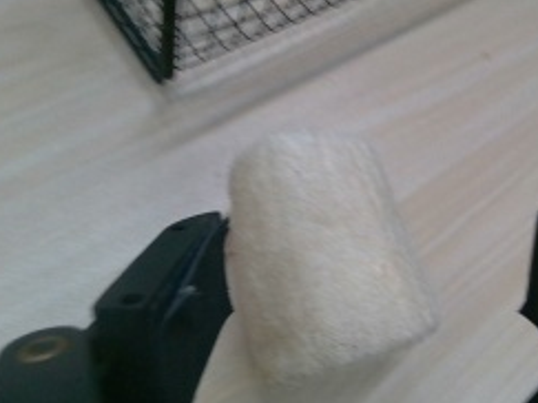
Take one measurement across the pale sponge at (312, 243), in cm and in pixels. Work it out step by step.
Actual span ≈ 7.6 cm
Edges: (273, 136), (356, 362)
Apparent span = √((356 − 273)² + (362 − 136)²) = 241 px
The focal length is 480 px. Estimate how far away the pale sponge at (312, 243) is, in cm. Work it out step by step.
Distance = focal length × actual span ÷ apparent span = 480 × 7.6 ÷ 241 = 15.1 cm
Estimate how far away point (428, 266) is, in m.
0.228
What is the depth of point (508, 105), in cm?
27.6
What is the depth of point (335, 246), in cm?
14.8
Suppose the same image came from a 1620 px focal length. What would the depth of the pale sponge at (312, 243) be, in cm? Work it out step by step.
Distance = focal length × actual span ÷ apparent span = 1620 × 7.6 ÷ 241 = 51.1 cm
